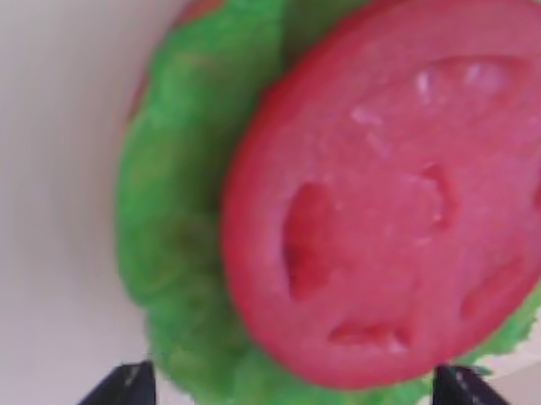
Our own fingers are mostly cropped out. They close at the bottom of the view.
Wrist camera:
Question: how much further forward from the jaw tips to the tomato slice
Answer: 19 mm

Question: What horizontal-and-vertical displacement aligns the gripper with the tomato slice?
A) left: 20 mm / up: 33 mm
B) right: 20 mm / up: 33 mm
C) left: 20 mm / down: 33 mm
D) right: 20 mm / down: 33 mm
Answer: B

